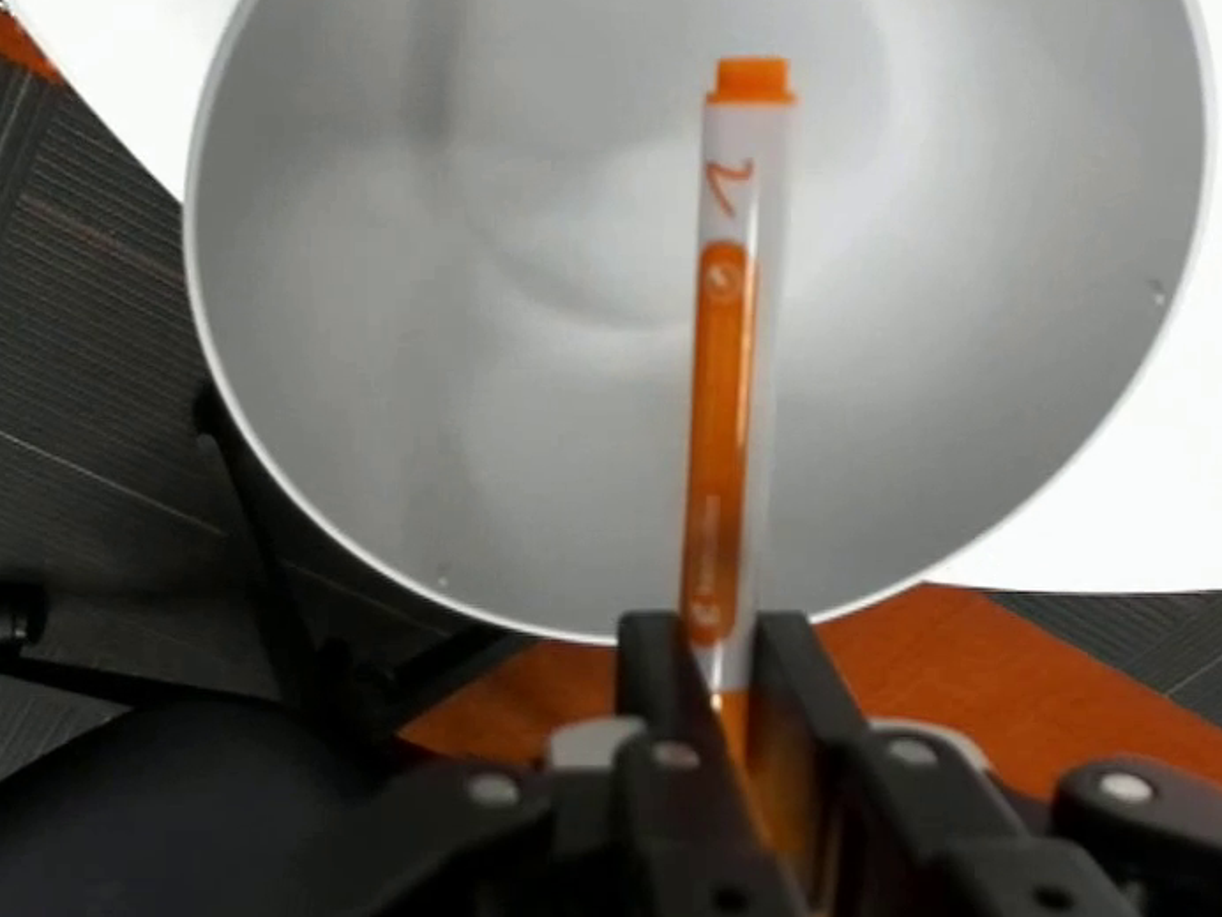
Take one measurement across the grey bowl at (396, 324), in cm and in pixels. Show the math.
True size: about 16.5 cm
Edge pixels: (188, 280), (1184, 280)
Apparent size = 1184 - 188 = 996 px
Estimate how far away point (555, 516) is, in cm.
26.7
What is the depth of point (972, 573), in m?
0.349
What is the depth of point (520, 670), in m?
1.376
